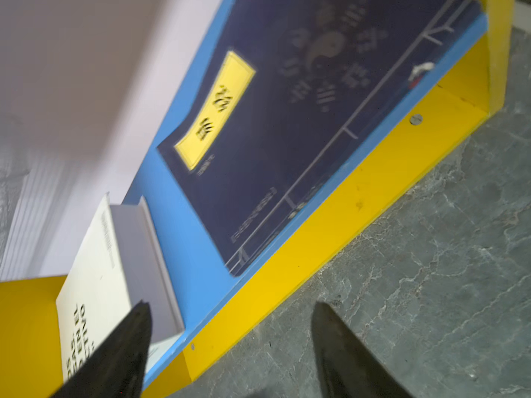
Would moving the gripper rightward in the image take it from the white book at column 118, row 275 toward the yellow label at column 235, row 73? yes
After mirroring the image left-to-right, which would appear higher, the white book at column 118, row 275 or the yellow label at column 235, row 73? the yellow label
Always grabbing the rightmost remaining item in view, which of the white book at column 118, row 275 or the yellow label at column 235, row 73 gets picked second? the white book
